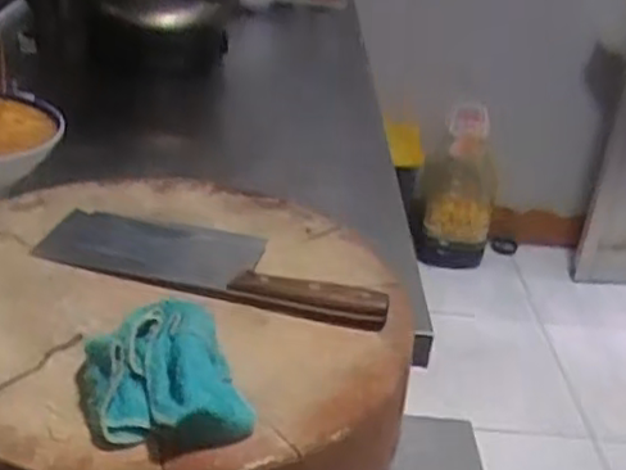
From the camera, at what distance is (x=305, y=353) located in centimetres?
61.2

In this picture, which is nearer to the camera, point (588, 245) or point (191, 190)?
point (191, 190)

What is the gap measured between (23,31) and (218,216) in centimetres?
52.8

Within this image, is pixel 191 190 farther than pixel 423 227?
No

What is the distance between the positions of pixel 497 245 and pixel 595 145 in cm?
50.4

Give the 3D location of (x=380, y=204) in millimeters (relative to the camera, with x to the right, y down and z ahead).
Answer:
(108, -48, 1321)

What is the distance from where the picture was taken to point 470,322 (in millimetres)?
2199

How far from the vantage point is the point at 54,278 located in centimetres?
67.5

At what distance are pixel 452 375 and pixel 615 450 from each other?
47.4 centimetres

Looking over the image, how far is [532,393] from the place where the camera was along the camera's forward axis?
6.618 feet

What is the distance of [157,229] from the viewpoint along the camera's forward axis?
0.738m

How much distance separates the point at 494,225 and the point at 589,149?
46.6cm

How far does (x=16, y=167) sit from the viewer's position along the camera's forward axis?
899 mm

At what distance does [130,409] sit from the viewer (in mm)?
521

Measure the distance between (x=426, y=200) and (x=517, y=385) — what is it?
62.9cm

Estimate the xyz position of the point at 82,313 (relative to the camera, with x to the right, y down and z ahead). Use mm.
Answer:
(-178, 61, 631)

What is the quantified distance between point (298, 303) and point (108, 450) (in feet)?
0.666

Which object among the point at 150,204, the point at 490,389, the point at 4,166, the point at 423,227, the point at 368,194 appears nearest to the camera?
the point at 150,204

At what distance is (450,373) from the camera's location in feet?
6.368

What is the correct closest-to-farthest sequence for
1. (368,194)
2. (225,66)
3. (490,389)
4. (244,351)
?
1. (244,351)
2. (368,194)
3. (225,66)
4. (490,389)

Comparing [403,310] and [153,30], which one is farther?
[153,30]

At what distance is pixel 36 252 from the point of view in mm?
701

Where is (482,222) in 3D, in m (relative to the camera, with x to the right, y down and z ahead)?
(0.514, -0.037, 2.504)
